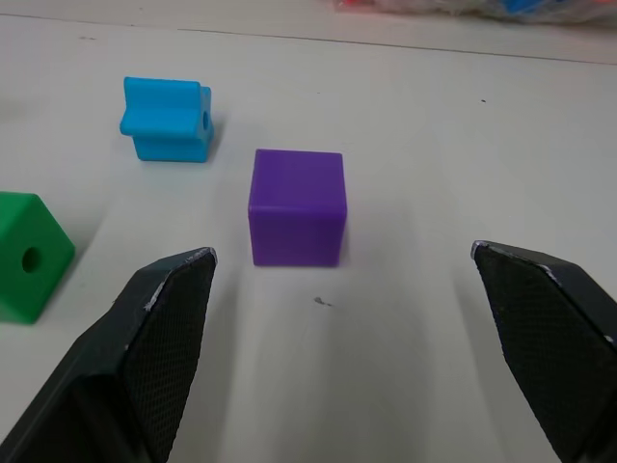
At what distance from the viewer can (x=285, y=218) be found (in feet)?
0.351

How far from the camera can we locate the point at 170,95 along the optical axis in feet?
0.478

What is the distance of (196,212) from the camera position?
0.136m

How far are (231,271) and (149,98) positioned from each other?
0.078 metres

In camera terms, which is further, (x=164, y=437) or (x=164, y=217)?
(x=164, y=217)

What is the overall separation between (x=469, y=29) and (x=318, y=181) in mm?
218

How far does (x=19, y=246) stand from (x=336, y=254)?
89 millimetres

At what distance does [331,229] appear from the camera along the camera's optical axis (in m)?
0.111

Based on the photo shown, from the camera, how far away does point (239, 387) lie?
0.318 ft

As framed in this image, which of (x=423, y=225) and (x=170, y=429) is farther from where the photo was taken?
(x=423, y=225)

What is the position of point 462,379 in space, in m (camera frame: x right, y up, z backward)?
(0.041, -0.040, -0.100)

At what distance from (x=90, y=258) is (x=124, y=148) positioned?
0.059 m

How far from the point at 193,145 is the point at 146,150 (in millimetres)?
20

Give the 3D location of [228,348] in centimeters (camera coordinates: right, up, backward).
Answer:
(-2.2, -3.3, -10.4)

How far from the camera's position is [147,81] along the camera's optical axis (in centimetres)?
14.4

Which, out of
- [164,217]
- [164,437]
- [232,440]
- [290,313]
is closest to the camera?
[164,437]

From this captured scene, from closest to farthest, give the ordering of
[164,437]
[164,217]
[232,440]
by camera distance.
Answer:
[164,437], [232,440], [164,217]

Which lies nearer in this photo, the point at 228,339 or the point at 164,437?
the point at 164,437

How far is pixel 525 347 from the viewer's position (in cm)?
8.0

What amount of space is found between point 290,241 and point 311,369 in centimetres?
3.7

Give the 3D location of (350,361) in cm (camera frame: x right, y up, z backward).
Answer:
(1.2, -3.6, -10.3)

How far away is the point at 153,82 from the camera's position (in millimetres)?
144

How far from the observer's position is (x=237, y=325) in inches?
4.27
